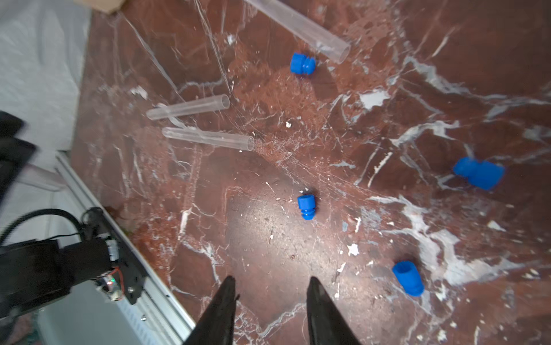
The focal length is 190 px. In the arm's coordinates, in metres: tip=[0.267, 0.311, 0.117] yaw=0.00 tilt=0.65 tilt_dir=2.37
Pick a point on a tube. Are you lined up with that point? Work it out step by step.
Tube: at (314, 35)
Where the gripper would land if lowered vertically: (322, 227)
Offset right in the picture ≈ -0.008 m
Offset up in the picture ≈ 0.170 m
Picture right, in the arm's axes = (cos(yaw), sin(yaw)) = (cos(0.00), sin(0.00)) = (1.000, 0.000)
Picture up, in the arm's axes = (-sin(yaw), cos(yaw)) = (0.000, 1.000)
Move = offset right × picture right + offset up × picture up = -0.008 × (1.000, 0.000) + 0.170 × (0.000, 1.000) = (-0.008, 0.170) m
Target = tip + move = (0.267, 0.311) + (-0.008, 0.170) = (0.259, 0.481) m
Distance to move = √((-0.008)² + 0.170²) = 0.170 m
Lined up (within 0.02 m)? 0.170 ≥ 0.02, so no
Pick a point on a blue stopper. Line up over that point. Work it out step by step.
Blue stopper: at (404, 270)
Where the gripper would land if lowered vertically: (322, 227)
Offset right in the picture ≈ 0.066 m
Offset up in the picture ≈ -0.019 m
Picture right, in the arm's axes = (cos(yaw), sin(yaw)) = (cos(0.00), sin(0.00)) = (1.000, 0.000)
Picture up, in the arm's axes = (-sin(yaw), cos(yaw)) = (0.000, 1.000)
Move = offset right × picture right + offset up × picture up = 0.066 × (1.000, 0.000) + (-0.019) × (0.000, 1.000) = (0.066, -0.019) m
Target = tip + move = (0.267, 0.311) + (0.066, -0.019) = (0.333, 0.292) m
Distance to move = √(0.066² + (-0.019)²) = 0.069 m
Lined up before moving (within 0.02 m)? 0.069 ≥ 0.02, so no
